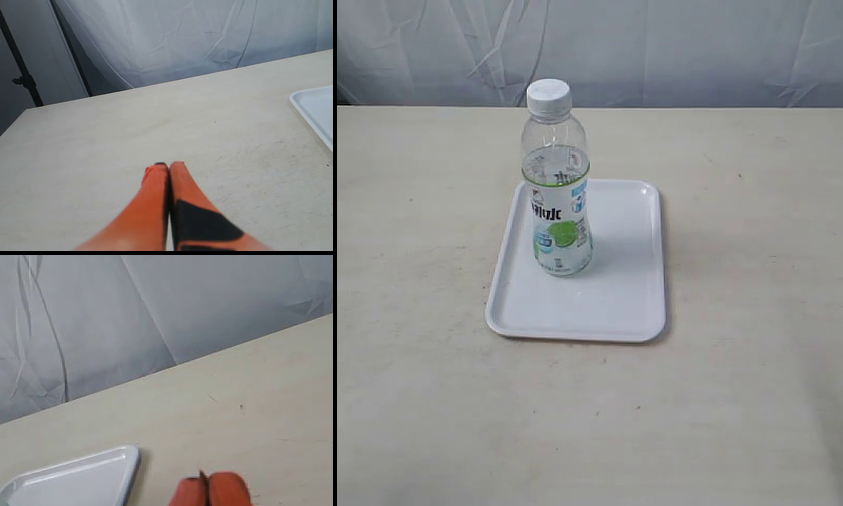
Please tell me the depth of the point at [261, 344] as seen from the camera. [centimeters]
Roughly 65.4 cm
Say the depth of the point at [332, 265]. [centimeters]
Roughly 65.9 cm
How far apart are the point at [268, 343] and the point at [261, 384] in real space, point to point, in centimeters?
Roughly 11.2 cm
Depth estimate for the point at [268, 343], please. [centimeters]
Roughly 64.9 cm
